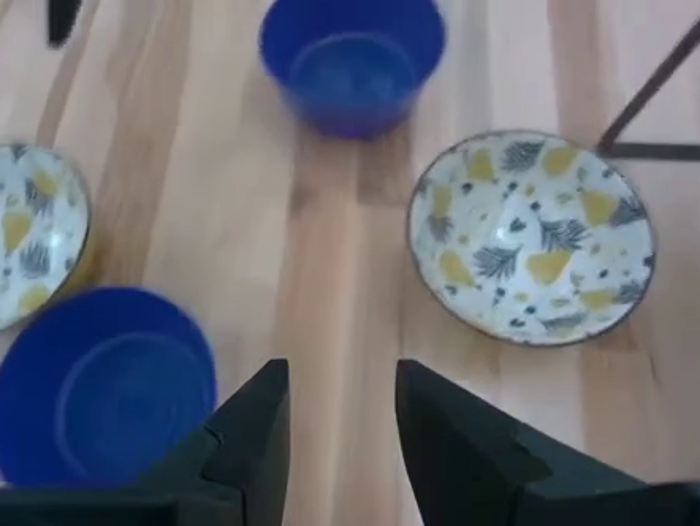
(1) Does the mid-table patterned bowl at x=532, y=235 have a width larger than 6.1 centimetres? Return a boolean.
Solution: True
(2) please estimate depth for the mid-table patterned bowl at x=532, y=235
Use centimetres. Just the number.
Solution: 30.0
